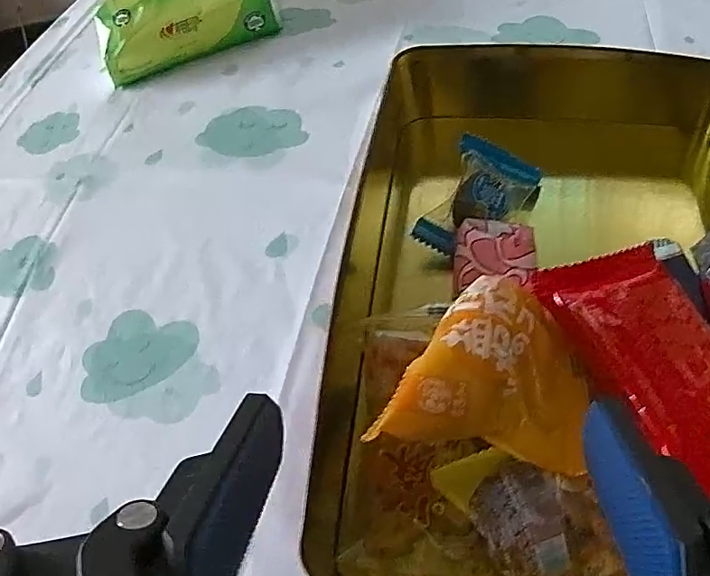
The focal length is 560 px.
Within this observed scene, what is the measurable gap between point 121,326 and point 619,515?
0.24 metres

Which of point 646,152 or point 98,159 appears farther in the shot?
point 98,159

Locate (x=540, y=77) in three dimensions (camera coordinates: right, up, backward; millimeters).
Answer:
(89, 104, -249)

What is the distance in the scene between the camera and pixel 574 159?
0.26 m

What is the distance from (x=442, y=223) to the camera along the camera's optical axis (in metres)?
0.24

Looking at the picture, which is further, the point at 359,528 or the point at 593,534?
the point at 359,528

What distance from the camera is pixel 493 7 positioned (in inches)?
13.62

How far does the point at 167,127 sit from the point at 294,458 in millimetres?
233

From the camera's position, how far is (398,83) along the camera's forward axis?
250 mm

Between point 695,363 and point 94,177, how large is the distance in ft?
1.12

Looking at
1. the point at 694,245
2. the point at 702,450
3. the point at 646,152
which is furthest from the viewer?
the point at 646,152

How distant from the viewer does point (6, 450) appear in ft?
0.78

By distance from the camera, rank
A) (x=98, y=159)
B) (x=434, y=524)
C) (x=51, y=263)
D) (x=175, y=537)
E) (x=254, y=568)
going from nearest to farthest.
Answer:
(x=175, y=537) → (x=434, y=524) → (x=254, y=568) → (x=51, y=263) → (x=98, y=159)

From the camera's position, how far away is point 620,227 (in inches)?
9.27

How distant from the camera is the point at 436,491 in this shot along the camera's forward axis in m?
0.17

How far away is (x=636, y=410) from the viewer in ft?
0.50

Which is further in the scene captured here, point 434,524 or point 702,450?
point 434,524

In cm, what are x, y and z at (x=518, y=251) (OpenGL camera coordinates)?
(6.2, 1.4, -20.4)

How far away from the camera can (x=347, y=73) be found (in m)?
0.33

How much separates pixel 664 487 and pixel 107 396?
236mm

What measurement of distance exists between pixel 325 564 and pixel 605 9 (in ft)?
1.24

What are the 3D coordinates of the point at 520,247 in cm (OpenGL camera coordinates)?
(6.3, 1.5, -20.5)

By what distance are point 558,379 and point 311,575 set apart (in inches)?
3.82
